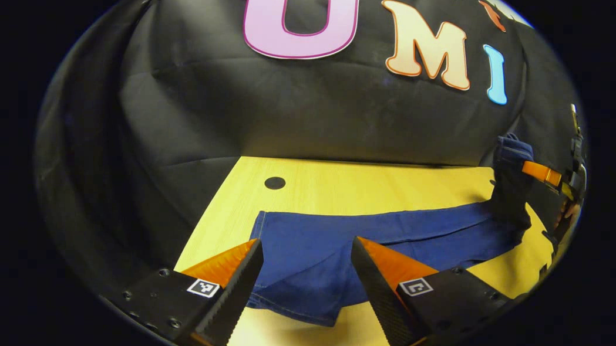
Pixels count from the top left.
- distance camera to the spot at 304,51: 30.0 centimetres.
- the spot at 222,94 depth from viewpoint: 36.9 centimetres.
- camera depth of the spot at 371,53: 30.0 centimetres.
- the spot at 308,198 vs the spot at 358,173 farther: The spot at 358,173.
